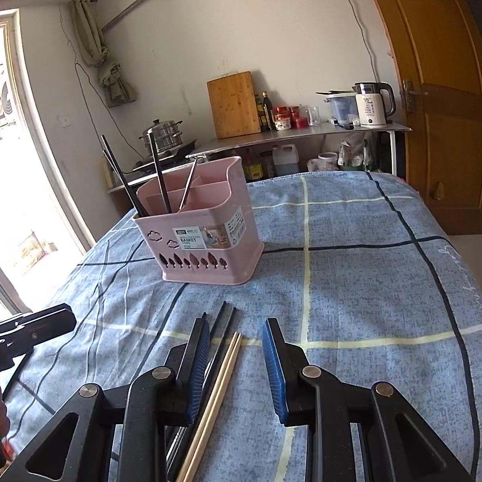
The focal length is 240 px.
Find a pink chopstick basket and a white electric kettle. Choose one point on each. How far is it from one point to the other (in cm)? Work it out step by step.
Pink chopstick basket: at (210, 241), depth ≈ 28.9 cm
White electric kettle: at (370, 102), depth ≈ 82.0 cm
Difference in the image plane ≈ 99.9 cm
Depth difference = 82.0 - 28.9 = 53.1 cm
Distance = sqrt(difference in the image plane^2 + depth difference^2) = sqrt(99.9^2 + 53.1^2) = 113.1 cm
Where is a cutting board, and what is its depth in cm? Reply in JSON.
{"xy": [231, 97], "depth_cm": 130.7}
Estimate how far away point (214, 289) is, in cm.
31.6
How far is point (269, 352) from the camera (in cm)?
9.7
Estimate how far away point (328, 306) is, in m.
0.238
